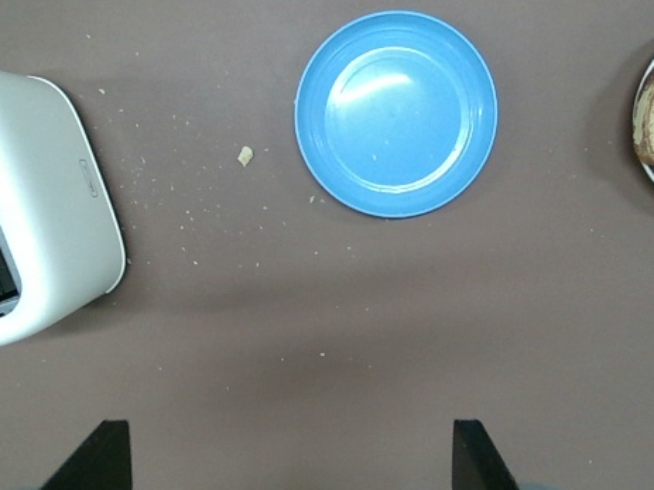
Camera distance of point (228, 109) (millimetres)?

547 millimetres

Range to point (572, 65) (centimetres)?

54.2 centimetres

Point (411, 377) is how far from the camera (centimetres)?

59.8 centimetres

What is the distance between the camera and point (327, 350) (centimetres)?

59.2 centimetres

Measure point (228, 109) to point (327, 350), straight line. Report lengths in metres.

0.273 metres

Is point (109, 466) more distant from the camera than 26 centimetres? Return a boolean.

false

